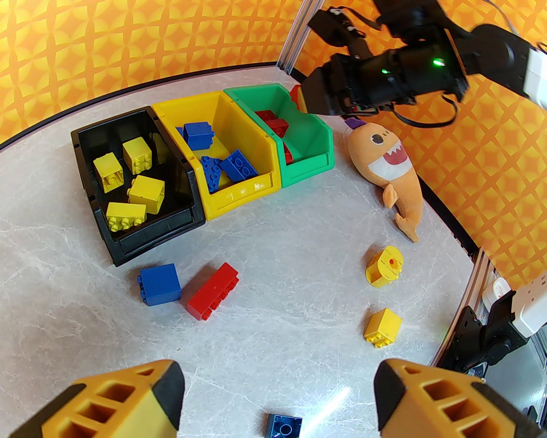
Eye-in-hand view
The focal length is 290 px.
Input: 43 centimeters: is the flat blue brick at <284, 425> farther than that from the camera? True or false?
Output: false
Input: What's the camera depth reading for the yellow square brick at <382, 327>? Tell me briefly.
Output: Looking through the camera, the yellow square brick at <382, 327> is about 32.7 centimeters away.
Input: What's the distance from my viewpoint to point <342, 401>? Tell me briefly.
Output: Measured from the camera, point <342, 401> is 29.2 centimeters away.
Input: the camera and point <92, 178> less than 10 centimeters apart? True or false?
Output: false
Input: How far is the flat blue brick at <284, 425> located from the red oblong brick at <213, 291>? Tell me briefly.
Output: Straight-line distance, the flat blue brick at <284, 425> to the red oblong brick at <213, 291>: 16.3 centimeters.
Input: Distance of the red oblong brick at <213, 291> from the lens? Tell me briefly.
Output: The z-distance from the camera to the red oblong brick at <213, 291> is 28.8 centimeters.
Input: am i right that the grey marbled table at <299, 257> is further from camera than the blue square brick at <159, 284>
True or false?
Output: true
